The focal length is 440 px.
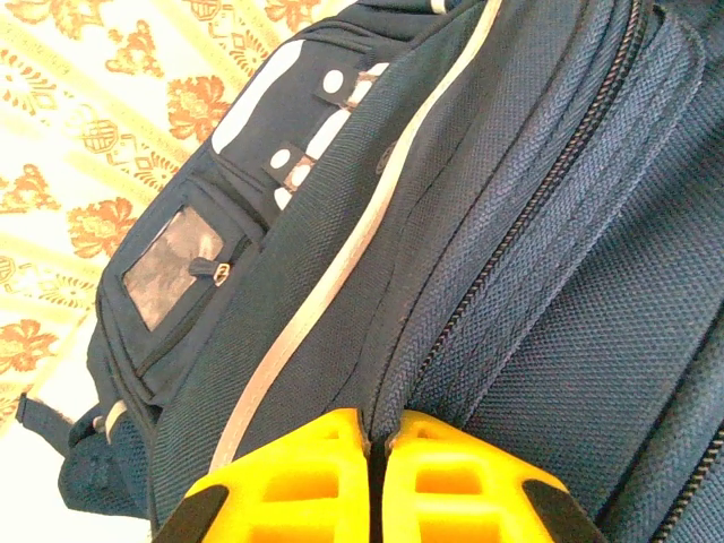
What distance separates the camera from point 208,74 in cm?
39.4

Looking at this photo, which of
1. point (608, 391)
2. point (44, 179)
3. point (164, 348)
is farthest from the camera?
point (44, 179)

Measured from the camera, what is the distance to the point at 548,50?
91 millimetres

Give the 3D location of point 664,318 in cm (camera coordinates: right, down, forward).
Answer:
(5.5, 0.9, 8.1)

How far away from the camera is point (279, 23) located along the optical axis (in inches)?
16.36

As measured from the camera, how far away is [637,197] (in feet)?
0.293

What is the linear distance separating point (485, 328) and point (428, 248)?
0.064ft

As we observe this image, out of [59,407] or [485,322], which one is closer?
[485,322]

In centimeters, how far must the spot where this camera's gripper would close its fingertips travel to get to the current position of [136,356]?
24.2

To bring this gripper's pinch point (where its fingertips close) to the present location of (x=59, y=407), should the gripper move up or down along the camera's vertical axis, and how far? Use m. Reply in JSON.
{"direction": "down", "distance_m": 0.087}

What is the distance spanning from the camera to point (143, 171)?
40.0 cm

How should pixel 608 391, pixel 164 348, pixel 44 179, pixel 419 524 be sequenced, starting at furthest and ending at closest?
pixel 44 179, pixel 164 348, pixel 608 391, pixel 419 524

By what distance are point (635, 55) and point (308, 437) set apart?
0.316 ft

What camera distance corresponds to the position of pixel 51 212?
1.195 ft

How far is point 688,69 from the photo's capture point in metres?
0.086

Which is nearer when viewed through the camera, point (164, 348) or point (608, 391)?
point (608, 391)

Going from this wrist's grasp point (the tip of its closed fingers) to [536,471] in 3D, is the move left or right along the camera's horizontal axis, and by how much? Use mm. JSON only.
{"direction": "right", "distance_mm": 24}

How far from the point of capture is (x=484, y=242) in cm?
8.4

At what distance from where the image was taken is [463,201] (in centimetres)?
8.6

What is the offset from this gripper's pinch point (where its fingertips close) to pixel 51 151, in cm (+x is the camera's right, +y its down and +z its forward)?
(-24.7, -12.9, 24.7)

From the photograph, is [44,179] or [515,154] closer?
[515,154]

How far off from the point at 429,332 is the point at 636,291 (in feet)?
0.135

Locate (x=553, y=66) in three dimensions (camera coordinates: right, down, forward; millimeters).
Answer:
(38, -42, 88)

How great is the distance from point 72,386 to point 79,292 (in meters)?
0.089

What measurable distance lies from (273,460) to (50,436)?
41.9cm

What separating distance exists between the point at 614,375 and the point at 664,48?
0.065m

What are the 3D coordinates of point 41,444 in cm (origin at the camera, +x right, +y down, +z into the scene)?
(-28.7, 15.2, 38.5)
